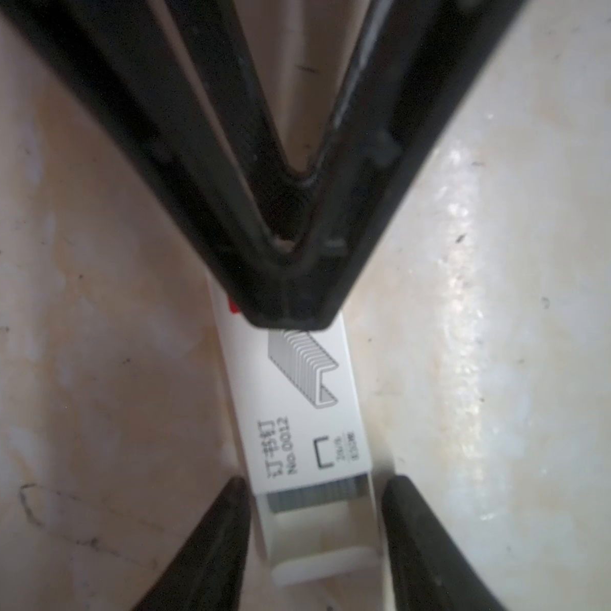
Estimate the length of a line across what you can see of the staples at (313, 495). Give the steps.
Physical size ≈ 2.7 cm
Opposite edges: (268, 505), (368, 485)
Size in the image = sqrt((368 - 268)^2 + (505 - 485)^2) = 102 px
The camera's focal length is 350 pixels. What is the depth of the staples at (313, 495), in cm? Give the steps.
Distance = focal length * physical size / size in the image = 350 * 2.7 / 102 = 9.3 cm
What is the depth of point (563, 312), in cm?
9.7
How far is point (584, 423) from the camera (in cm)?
9.9
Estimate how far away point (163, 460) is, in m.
0.101
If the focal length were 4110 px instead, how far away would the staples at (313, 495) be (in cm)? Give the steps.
Distance = focal length * physical size / size in the image = 4110 * 2.7 / 102 = 108.8 cm
